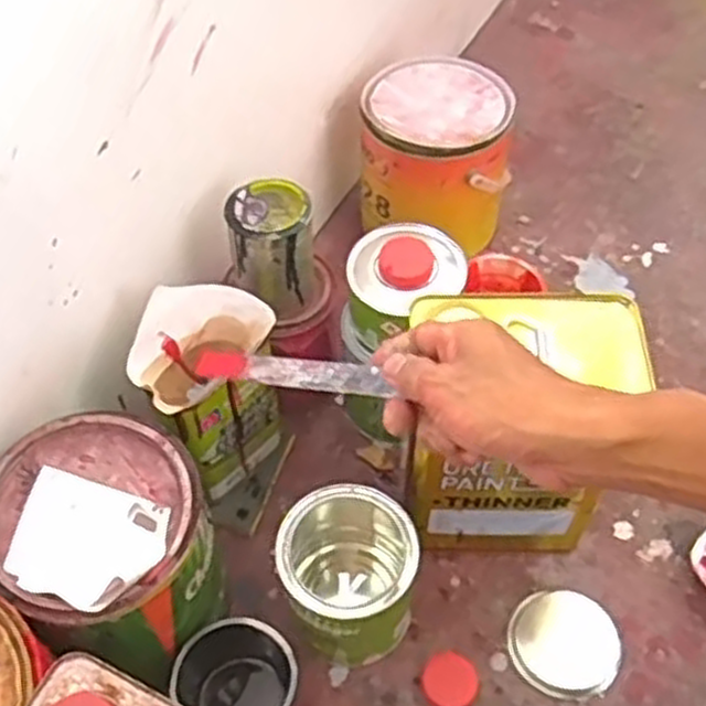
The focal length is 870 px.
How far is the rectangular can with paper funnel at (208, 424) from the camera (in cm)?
77.3
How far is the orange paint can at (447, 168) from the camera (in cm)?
95.6
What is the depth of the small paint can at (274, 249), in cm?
77.3
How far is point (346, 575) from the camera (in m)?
0.670
